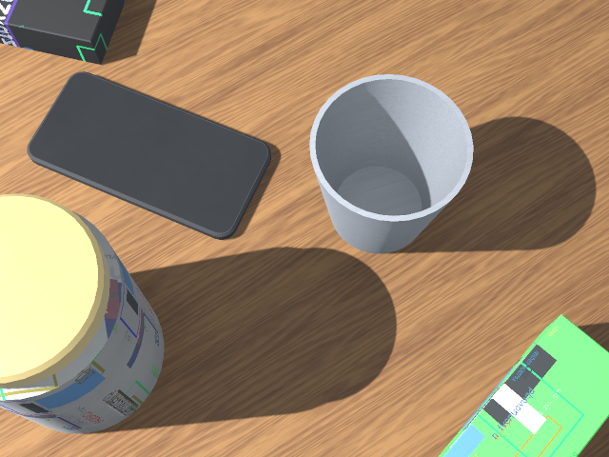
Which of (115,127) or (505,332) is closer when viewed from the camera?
(505,332)

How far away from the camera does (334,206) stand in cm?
43.0

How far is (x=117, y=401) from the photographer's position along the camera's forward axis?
416 millimetres

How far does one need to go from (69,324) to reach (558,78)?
0.359 metres

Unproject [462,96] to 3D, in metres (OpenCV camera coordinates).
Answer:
(0.103, -0.086, 0.531)

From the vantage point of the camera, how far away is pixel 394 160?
0.500 meters

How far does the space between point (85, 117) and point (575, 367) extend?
32.8cm

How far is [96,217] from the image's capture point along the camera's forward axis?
501mm

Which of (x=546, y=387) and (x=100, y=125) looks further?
(x=100, y=125)

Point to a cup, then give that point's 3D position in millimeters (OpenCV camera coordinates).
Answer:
[388, 159], at (52, -42, 501)

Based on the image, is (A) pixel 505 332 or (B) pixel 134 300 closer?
(B) pixel 134 300

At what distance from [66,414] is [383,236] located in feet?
0.611

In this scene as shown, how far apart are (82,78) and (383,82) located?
0.676 ft

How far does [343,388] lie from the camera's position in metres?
0.464

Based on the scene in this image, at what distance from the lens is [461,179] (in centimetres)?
41.6

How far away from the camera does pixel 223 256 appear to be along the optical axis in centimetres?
49.2

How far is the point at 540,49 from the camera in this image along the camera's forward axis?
54.4cm

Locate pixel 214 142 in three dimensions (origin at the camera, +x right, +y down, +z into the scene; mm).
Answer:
(-56, -54, 510)
